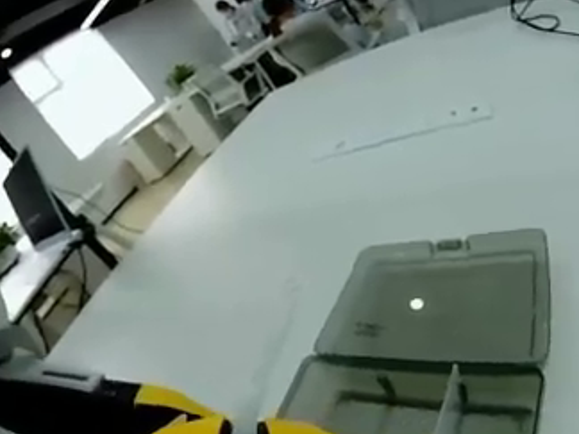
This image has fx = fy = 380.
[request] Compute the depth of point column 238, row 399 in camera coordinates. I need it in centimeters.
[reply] Depth: 30.5 centimeters.
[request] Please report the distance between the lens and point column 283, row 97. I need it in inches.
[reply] Maybe 44.7 inches.
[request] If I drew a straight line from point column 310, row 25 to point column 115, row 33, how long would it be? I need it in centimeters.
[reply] My estimate is 460.1 centimeters.
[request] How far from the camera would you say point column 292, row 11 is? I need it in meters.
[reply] Point column 292, row 11 sits about 1.824 meters away.
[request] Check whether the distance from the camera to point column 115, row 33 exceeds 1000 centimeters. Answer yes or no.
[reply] no
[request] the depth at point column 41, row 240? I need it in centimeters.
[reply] About 85.9 centimeters.
